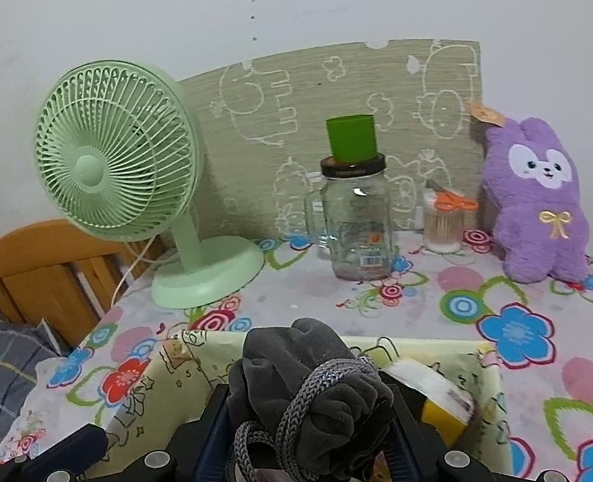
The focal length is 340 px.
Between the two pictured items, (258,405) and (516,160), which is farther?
(516,160)

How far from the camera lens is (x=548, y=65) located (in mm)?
341

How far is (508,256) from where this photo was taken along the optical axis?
0.35m

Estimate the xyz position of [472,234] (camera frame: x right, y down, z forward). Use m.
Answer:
(0.256, -0.018, 0.457)

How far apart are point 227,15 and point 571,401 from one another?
0.60 metres

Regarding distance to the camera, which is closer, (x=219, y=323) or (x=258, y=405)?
(x=258, y=405)

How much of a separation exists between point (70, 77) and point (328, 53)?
0.32 m

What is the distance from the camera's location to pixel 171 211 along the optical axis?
1.169ft

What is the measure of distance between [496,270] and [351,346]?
290 mm

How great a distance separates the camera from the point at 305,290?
404mm

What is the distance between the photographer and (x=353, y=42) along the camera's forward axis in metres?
0.41

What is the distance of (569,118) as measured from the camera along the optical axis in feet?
1.19

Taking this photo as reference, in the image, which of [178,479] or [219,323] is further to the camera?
[219,323]

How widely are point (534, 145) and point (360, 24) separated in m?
0.27

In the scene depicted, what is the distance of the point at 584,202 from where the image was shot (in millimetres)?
404

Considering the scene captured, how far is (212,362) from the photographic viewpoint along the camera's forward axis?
206 mm

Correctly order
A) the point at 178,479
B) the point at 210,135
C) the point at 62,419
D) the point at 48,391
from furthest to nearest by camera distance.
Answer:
the point at 210,135
the point at 48,391
the point at 62,419
the point at 178,479

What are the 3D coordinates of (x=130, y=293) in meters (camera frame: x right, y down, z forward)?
(-0.259, 0.072, 0.490)

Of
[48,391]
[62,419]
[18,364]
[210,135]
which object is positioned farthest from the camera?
[18,364]

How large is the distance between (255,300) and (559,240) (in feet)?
1.21

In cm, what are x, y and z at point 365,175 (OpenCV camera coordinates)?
(7.0, -6.9, 34.6)

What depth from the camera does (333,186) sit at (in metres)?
0.36

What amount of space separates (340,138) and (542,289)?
0.28m
